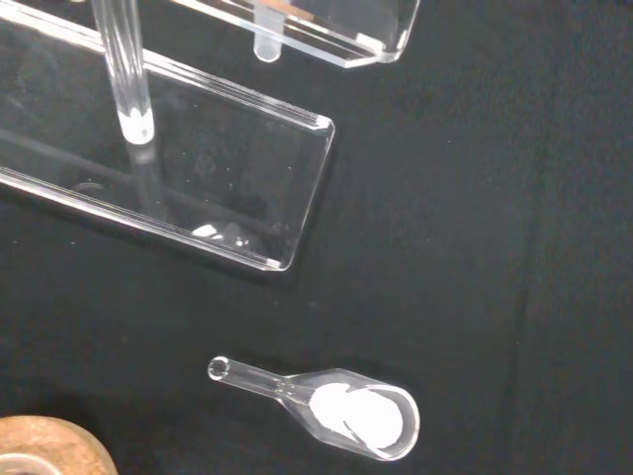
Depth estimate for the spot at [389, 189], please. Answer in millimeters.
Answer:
349 millimeters.
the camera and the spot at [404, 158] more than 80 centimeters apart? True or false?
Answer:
False.
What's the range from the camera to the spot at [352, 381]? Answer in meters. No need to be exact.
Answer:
0.31 meters.
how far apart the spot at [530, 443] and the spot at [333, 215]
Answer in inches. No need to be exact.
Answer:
6 inches.
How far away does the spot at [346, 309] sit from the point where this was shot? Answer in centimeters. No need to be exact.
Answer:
32 centimeters.
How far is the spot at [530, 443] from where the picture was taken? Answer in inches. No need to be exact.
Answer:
13 inches.
